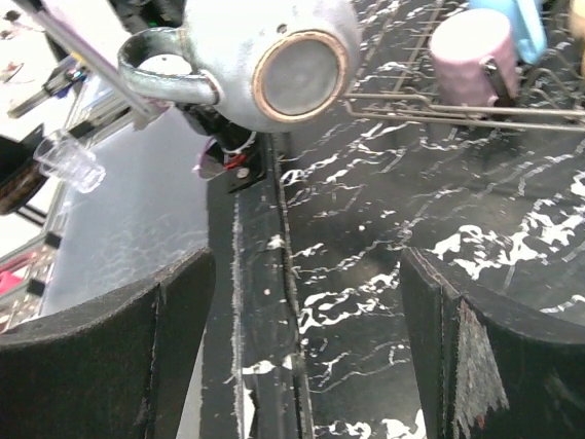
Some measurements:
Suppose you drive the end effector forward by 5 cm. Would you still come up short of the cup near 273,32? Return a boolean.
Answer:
true
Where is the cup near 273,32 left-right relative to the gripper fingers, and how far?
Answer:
Estimate: 1.7 cm left.
